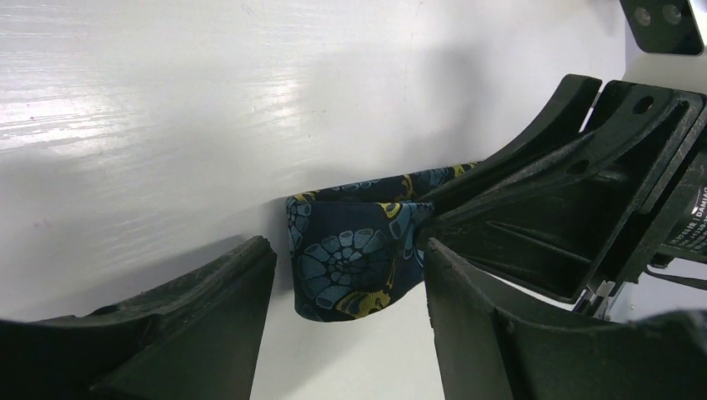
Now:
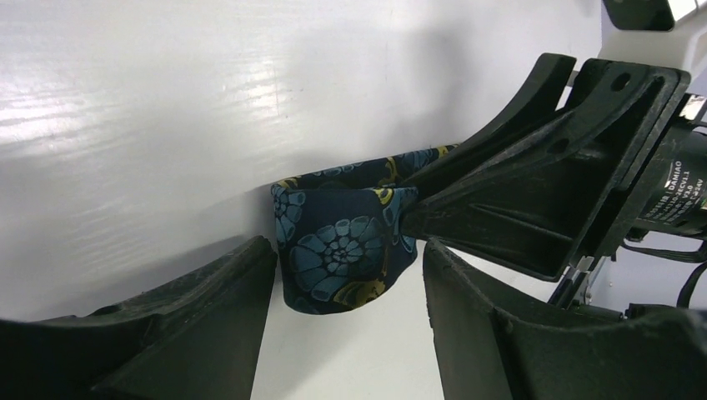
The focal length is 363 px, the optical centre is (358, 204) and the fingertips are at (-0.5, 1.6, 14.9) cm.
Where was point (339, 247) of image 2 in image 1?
[342, 257]
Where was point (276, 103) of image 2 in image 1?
[300, 123]
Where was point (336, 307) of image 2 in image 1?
[339, 316]
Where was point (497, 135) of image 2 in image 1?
[518, 155]
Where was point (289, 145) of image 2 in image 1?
[310, 162]
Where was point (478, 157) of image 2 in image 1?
[498, 176]
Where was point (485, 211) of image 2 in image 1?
[502, 229]
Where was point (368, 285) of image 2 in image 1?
[372, 296]
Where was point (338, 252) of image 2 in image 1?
[341, 262]
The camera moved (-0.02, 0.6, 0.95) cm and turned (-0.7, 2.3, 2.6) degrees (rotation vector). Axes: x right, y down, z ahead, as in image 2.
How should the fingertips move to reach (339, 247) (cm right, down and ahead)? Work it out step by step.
Match in image 1: (342, 257)
Lens distortion: small
Without the rotation = (342, 257) rotated by (0.7, -2.3, -2.6) degrees = (330, 254)
Shift in x = 330 - 339 = -9 px, too small to triangulate
Depth by eye: about 14.5 cm
Right of the camera = (x - centre x) * depth / focal length = (339 - 358) * 14.5 / 363 = -0.8 cm
Down from the camera = (y - centre y) * depth / focal length = (247 - 204) * 14.5 / 363 = 1.7 cm
Offset = (right, down, depth) - fingertips = (-0.8, 1.7, 14.5) - (-0.5, 1.6, 14.9) = (-0.3, 0.1, -0.4) cm
Between the fingers? yes
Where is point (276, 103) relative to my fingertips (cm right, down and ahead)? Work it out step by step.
Match in image 1: (300, 123)
Lens distortion: small
Without the rotation = (300, 123) rotated by (0.7, -2.3, -2.6) degrees = (281, 121)
Shift in y = 121 - 103 = 18 px
Pixels from centre = 121 - 204 = -83 px
Depth = (focal length * move down - pixels from centre * move ahead) / shift = (363 * 0.6 - (-83) * 0.95) / 18 = (217.8 - (-78.85)) / 18 = 296.65 / 18 = 16.5 cm
Right of the camera = (x - centre x) * depth / focal length = (276 - 358) * 16.5 / 363 = -3.7 cm
Down from the camera = (y - centre y) * depth / focal length = (103 - 204) * 16.5 / 363 = -4.6 cm
Offset = (right, down, depth) - fingertips = (-3.7, -4.6, 16.5) - (-0.5, 1.6, 14.9) = (-3.2, -6.2, 1.6) cm
Between the fingers? no
